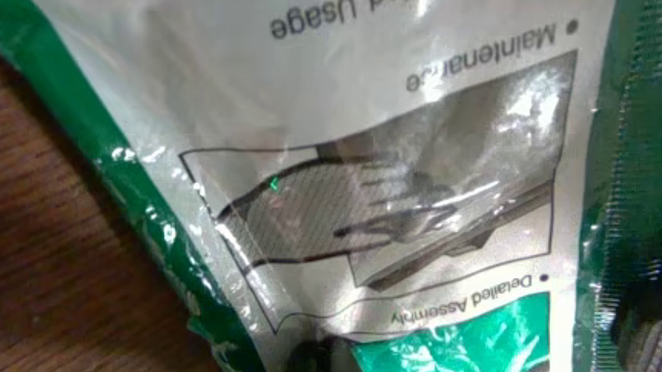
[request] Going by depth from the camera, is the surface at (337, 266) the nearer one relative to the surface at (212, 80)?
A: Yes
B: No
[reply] B: No
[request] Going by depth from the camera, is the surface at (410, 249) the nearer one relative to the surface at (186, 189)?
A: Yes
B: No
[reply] B: No
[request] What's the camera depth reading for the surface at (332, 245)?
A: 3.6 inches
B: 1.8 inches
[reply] A: 3.6 inches
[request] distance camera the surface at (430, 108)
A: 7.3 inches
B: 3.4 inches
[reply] B: 3.4 inches
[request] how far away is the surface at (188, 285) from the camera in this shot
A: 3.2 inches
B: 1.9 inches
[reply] A: 3.2 inches
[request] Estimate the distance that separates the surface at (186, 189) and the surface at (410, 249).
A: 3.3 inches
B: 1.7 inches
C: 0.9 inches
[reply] B: 1.7 inches
